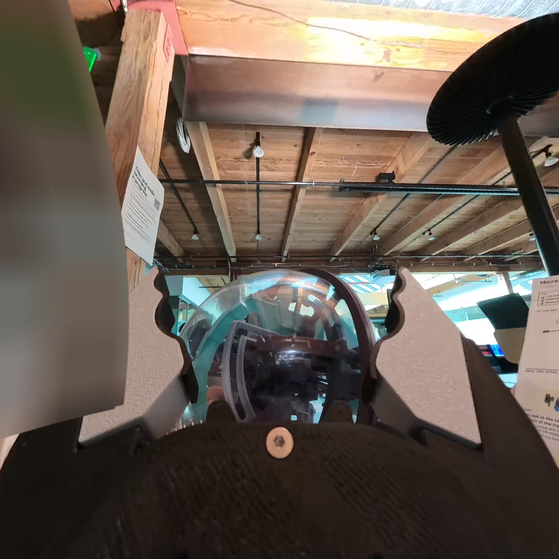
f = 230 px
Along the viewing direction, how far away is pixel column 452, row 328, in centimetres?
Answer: 8.3 centimetres
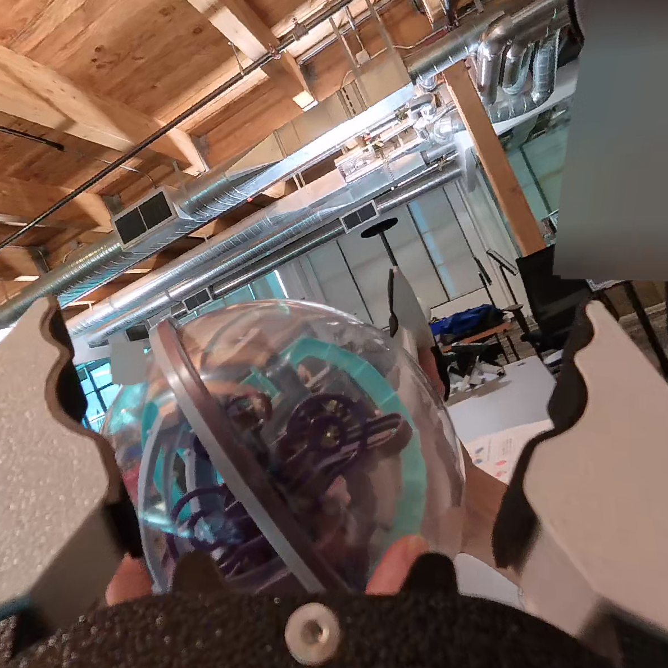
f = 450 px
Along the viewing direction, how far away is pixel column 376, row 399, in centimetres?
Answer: 15.3 centimetres
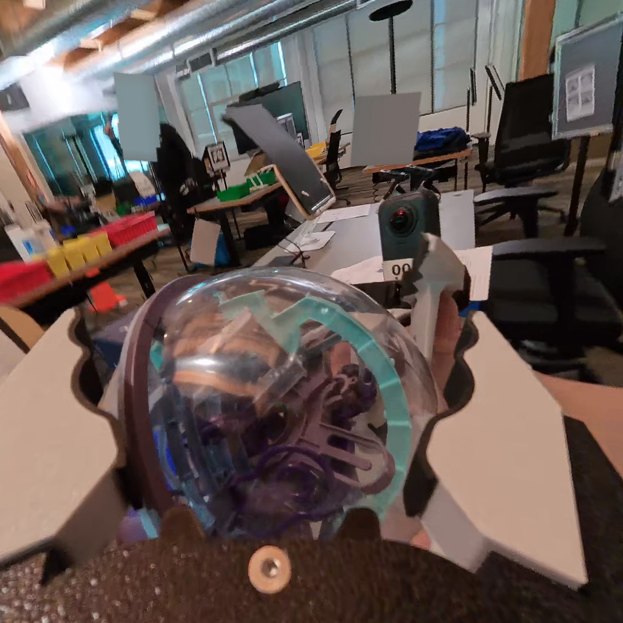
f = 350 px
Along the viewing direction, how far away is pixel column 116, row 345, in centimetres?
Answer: 58.5 centimetres
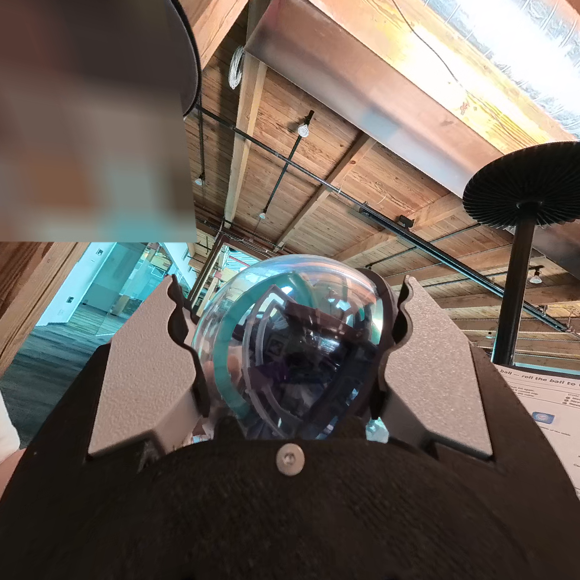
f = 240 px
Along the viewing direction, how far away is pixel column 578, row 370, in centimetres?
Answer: 492.1 centimetres
